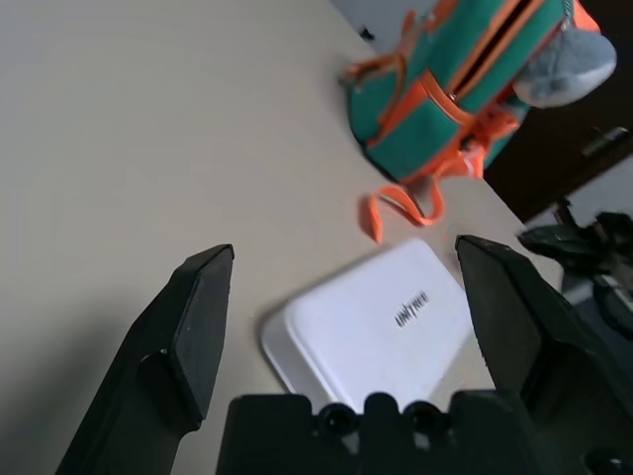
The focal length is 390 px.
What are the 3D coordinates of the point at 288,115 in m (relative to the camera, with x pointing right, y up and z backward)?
(-0.027, 0.117, -0.367)

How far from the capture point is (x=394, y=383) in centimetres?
21.1

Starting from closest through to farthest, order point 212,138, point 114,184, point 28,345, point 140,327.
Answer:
1. point 140,327
2. point 28,345
3. point 114,184
4. point 212,138

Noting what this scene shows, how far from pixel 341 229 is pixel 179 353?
0.24m

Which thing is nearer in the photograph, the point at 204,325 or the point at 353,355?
the point at 204,325

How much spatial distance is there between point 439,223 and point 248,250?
0.29 m

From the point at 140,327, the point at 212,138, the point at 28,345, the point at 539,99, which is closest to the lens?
the point at 140,327

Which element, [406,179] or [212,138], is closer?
[212,138]

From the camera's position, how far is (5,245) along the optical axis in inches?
5.93

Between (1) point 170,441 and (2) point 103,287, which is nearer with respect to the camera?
(1) point 170,441

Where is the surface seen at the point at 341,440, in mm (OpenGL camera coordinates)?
(4, -31, -60)

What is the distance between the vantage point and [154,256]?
0.19 metres

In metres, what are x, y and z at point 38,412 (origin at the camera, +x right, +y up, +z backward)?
(-0.092, -0.057, -0.128)

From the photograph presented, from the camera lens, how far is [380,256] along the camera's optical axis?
281 millimetres

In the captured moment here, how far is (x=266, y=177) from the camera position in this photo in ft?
0.94

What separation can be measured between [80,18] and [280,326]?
9.49 inches

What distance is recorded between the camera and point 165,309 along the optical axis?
3.39 inches

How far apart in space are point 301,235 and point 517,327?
19.8 cm

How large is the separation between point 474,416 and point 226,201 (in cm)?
20.6

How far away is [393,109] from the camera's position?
0.43 metres

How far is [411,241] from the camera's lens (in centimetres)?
32.2

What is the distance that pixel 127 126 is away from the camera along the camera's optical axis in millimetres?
227

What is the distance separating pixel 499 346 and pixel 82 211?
0.18 metres
